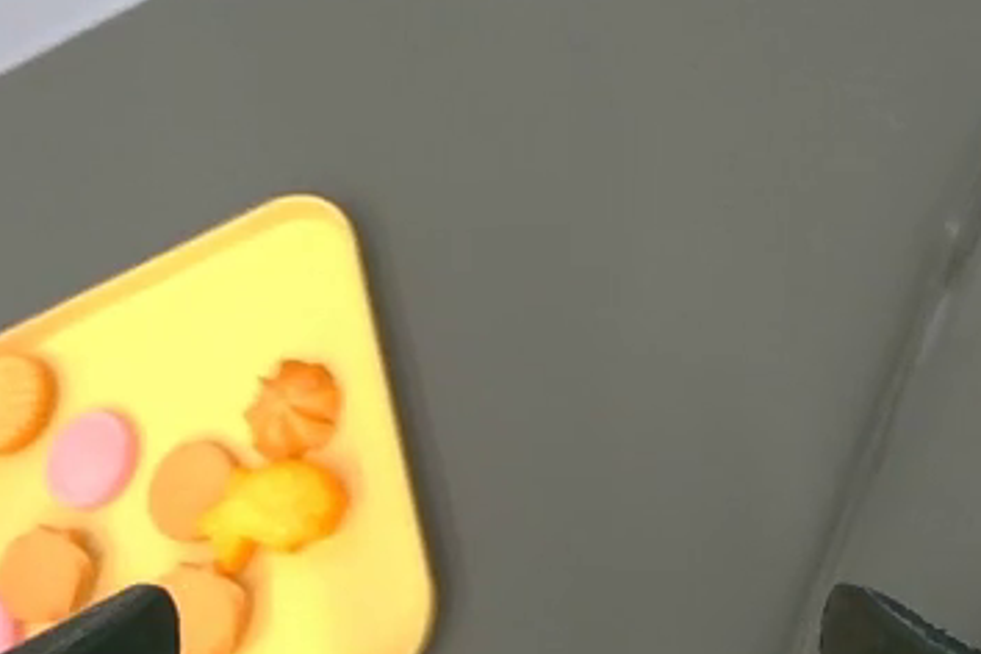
- Do the jaws appear to the right of the orange cookie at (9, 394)? (yes/no)
- Yes
- Should the gripper translate right or left in the image frame to increase separation from the yellow tray at (170, 342)?
- Right
